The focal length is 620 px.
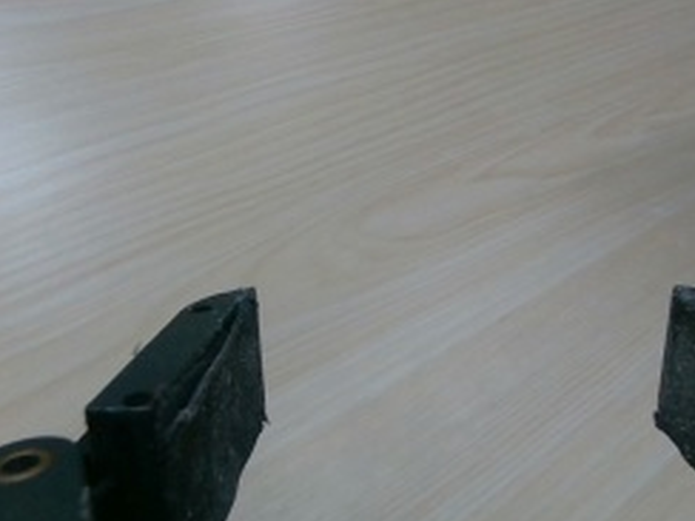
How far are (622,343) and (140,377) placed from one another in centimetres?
21.5

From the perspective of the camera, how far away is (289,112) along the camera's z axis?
327 millimetres

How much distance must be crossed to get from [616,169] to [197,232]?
0.701 feet

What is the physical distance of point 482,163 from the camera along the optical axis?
0.31m

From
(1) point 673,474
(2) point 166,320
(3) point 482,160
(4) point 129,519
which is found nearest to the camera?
(4) point 129,519

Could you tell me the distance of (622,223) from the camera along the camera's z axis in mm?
289

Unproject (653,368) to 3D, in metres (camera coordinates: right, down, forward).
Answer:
(0.122, 0.043, 0.233)

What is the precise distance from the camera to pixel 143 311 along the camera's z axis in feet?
0.78

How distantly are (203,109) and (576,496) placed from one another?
248 mm

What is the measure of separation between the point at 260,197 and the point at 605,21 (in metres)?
0.30

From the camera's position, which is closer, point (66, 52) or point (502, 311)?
point (502, 311)

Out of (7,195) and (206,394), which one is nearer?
(206,394)

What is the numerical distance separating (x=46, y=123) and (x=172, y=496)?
28.1cm

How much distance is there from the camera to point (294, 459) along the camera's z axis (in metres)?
0.20

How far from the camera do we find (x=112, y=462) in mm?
68

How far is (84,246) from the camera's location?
25.8cm

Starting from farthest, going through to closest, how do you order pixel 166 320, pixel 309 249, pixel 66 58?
pixel 66 58, pixel 309 249, pixel 166 320

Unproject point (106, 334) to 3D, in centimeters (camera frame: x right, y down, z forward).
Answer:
(-8.5, 2.7, 23.1)

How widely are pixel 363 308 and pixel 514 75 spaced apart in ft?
0.67

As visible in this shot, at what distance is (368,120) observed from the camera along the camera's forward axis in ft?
1.07

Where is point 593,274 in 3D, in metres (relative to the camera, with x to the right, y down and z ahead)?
(0.110, 0.006, 0.264)

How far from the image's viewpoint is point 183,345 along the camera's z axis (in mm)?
82

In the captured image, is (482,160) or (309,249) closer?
(309,249)
